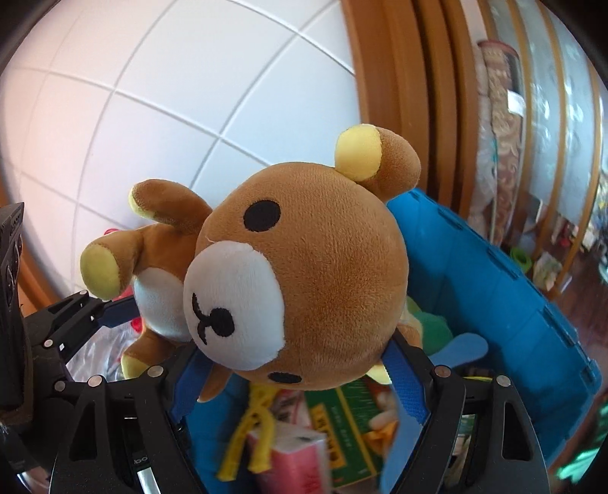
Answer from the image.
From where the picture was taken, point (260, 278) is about 2.7 in away.
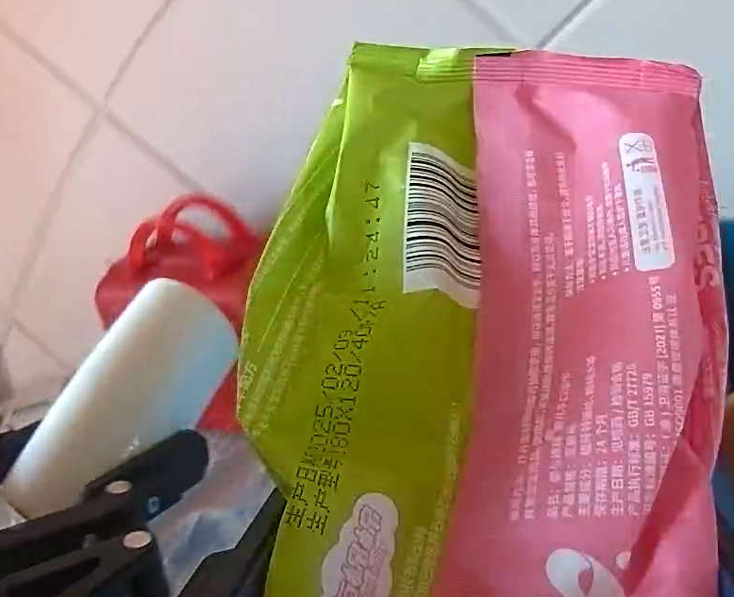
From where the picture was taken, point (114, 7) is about 26.1 in away.
